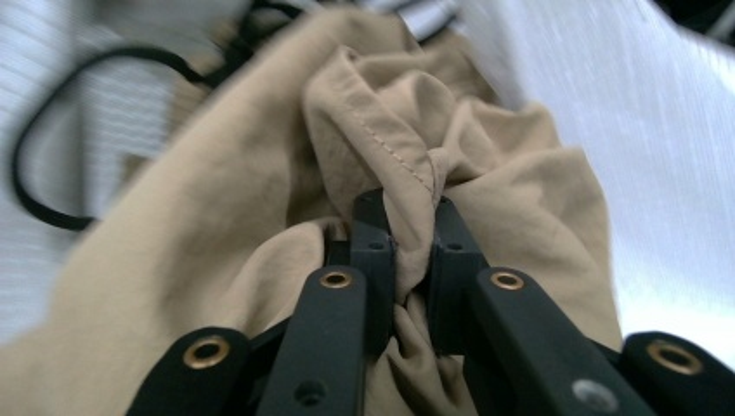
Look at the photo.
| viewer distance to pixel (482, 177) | 11.6 centimetres |
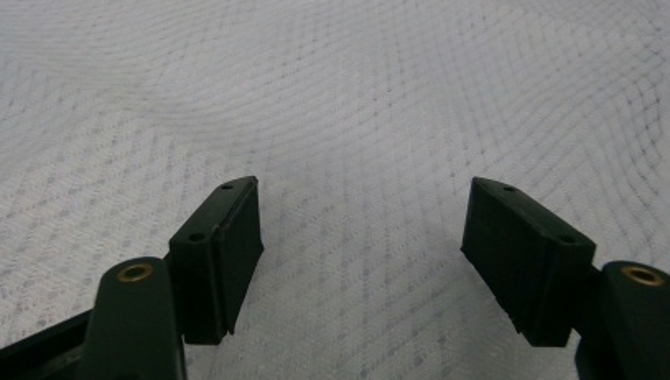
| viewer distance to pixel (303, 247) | 11.0 centimetres |
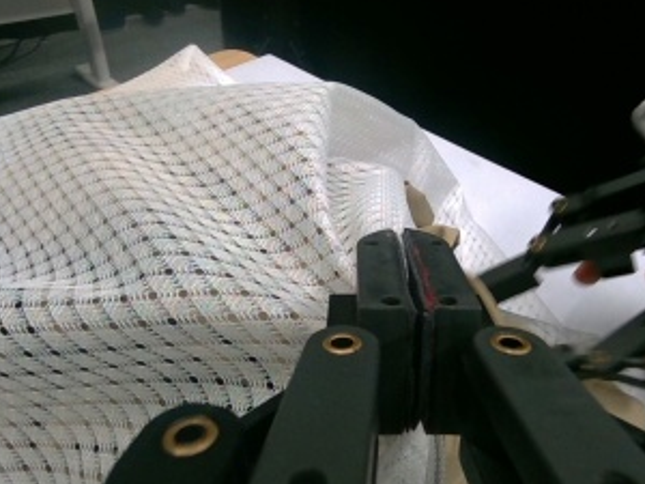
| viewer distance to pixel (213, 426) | 6.0 centimetres |
